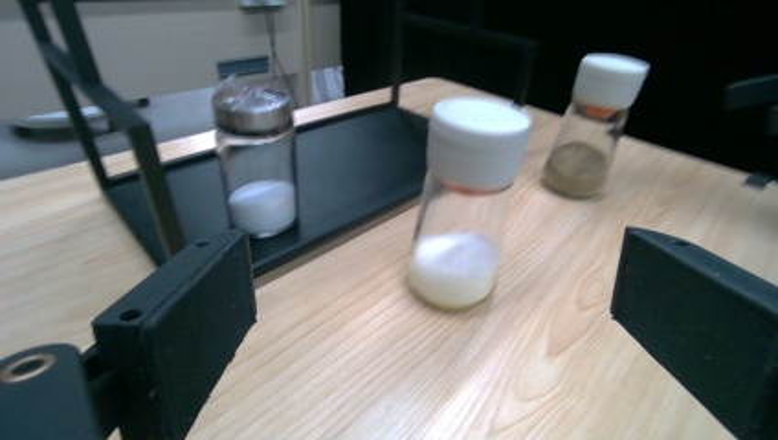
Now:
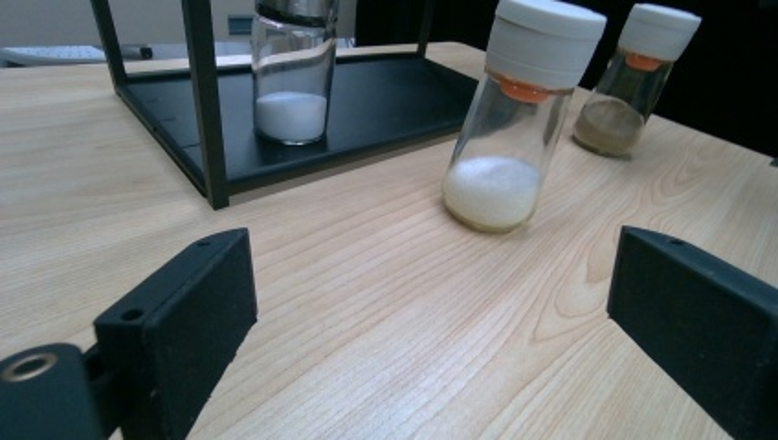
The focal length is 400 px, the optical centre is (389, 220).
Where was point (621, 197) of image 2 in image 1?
[588, 246]
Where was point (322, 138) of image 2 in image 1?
[294, 224]
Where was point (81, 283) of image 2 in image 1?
hidden
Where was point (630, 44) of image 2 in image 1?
[584, 96]
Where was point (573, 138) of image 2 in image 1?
[543, 182]
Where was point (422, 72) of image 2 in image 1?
[395, 124]
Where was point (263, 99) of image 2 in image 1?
[234, 198]
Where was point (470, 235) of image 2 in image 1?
[436, 316]
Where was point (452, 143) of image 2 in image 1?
[423, 206]
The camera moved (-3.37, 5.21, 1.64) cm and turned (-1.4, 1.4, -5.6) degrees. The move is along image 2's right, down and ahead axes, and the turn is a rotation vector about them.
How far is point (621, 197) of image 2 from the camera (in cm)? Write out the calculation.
Same point in image 1: (588, 246)
Lens distortion: small
With the camera's turn undone = (588, 246) rotated by (1.4, -1.4, 5.6) degrees = (573, 255)
Disparity in y = 255 - 197 = 58 px
Pixels from centre = 255 - 220 = 35 px
Depth = (focal length * move down - pixels from centre * move ahead) / disparity = (400 * 5.21 - 35 * 1.64) / 58 = (2084 - 57.4) / 58 = 2026.6 / 58 = 34.9 cm
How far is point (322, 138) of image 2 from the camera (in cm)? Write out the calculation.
Same point in image 1: (294, 224)
Lens distortion: small
With the camera's turn undone = (294, 224) rotated by (1.4, -1.4, 5.6) degrees = (284, 204)
Disparity in y = 204 - 138 = 66 px
Pixels from centre = 204 - 220 = -16 px
Depth = (focal length * move down - pixels from centre * move ahead) / disparity = (400 * 5.21 - (-16) * 1.64) / 66 = (2084 - (-26.24)) / 66 = 2110.24 / 66 = 32.0 cm
